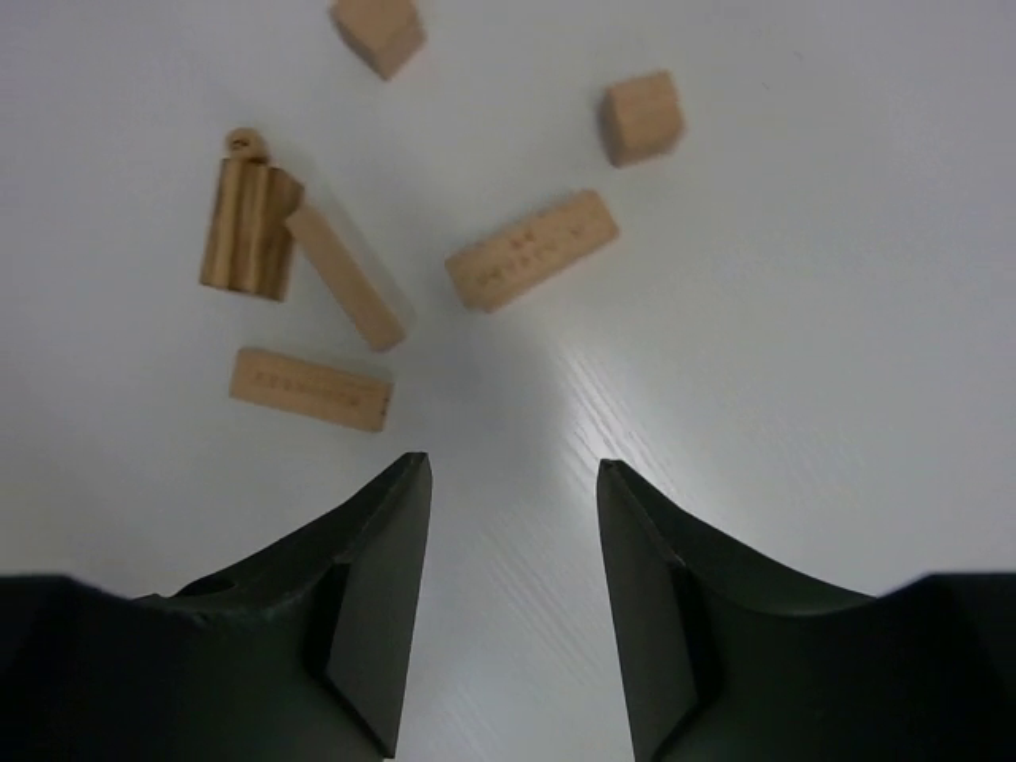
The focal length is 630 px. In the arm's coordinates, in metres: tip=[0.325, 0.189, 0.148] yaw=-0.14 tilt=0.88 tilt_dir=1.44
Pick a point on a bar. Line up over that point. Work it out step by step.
Bar: at (532, 251)
Going straight down, the gripper lands at: (512, 440)
Error right in the picture: about 0.010 m
Error up in the picture: about 0.086 m
Picture right, in the arm's axes = (cos(yaw), sin(yaw)) = (cos(-0.14), sin(-0.14)) = (0.990, -0.140)
Picture up, in the arm's axes = (-sin(yaw), cos(yaw)) = (0.140, 0.990)
Move = error right * picture right + error up * picture up = 0.010 * (0.990, -0.140) + 0.086 * (0.140, 0.990) = (0.022, 0.084) m
Goal = tip + move = (0.325, 0.189) + (0.022, 0.084) = (0.347, 0.273) m
Distance to move = sqrt(0.022^2 + 0.084^2) = 0.087 m
Lined up before moving (within 0.02 m)? 0.087 >= 0.02, so no
